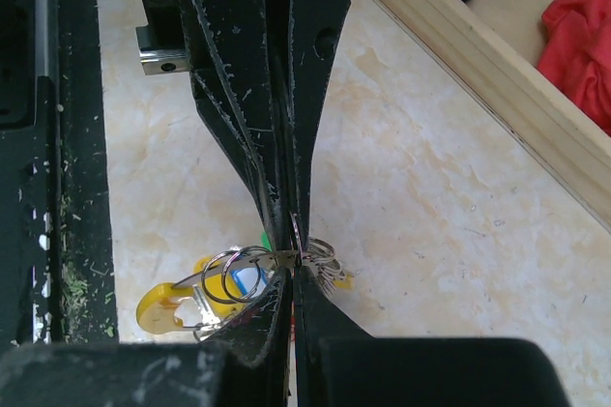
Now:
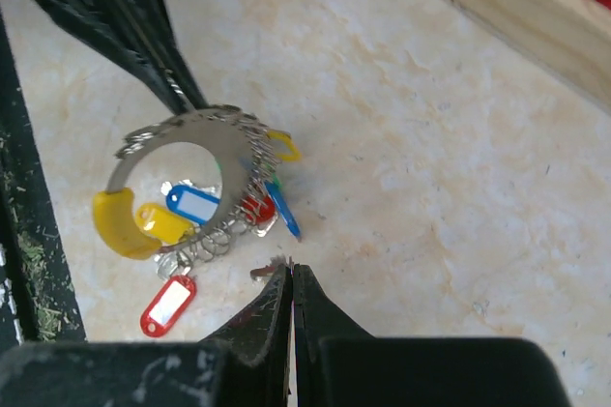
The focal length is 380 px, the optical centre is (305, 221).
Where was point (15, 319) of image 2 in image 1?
hidden
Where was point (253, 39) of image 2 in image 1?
[336, 124]
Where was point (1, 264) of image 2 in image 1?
[45, 295]
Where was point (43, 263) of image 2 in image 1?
[83, 300]
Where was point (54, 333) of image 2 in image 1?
hidden
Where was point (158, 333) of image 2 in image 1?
hidden
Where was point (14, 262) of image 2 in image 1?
[55, 294]
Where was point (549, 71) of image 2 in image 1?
[589, 210]
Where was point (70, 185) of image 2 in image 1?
[135, 225]
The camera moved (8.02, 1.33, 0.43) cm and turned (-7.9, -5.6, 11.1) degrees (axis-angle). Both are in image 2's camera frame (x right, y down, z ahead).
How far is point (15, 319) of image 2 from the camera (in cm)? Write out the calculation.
Match in image 1: hidden, so can't triangulate
Depth: about 26.7 cm
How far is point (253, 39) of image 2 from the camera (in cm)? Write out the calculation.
Match in image 1: (336, 124)
Lens distortion: small
Corrected for the turn = (336, 124) rotated by (7.9, 5.6, -11.1) degrees = (350, 56)
Parallax in x = 350 - 253 = 97 px
Pixels from centre = 350 - 305 = 45 px
Depth = (focal length * move right - pixels from centre * move ahead) / parallax = (380 * 8.02 - 45 * 0.43) / 97 = (3047.6 - 19.35) / 97 = 3028.25 / 97 = 31.2 cm
